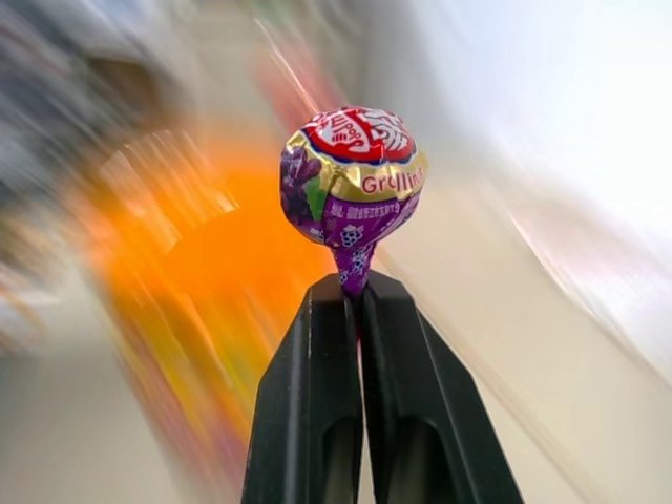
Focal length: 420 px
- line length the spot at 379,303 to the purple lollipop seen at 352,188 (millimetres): 22
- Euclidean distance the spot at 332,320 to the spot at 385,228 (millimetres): 20
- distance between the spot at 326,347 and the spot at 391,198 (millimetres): 28
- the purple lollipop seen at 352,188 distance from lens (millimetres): 71
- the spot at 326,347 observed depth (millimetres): 67
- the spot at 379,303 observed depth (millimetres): 77
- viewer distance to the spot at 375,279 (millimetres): 86
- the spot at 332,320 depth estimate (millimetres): 73
